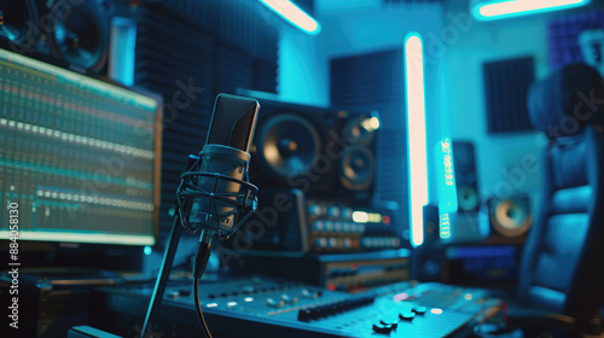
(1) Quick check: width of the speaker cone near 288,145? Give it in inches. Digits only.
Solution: 5.9
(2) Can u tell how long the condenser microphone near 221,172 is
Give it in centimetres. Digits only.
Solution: 19.3
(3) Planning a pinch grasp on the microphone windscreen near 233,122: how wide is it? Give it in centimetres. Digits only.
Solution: 6.1
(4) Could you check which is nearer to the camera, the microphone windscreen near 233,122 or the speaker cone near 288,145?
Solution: microphone windscreen
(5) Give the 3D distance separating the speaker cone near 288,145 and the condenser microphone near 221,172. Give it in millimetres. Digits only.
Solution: 608
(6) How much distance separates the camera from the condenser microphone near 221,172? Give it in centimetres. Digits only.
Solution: 81.4
